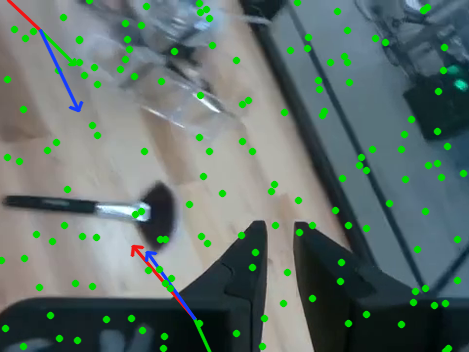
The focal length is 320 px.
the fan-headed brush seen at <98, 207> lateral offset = 0.15m to the left
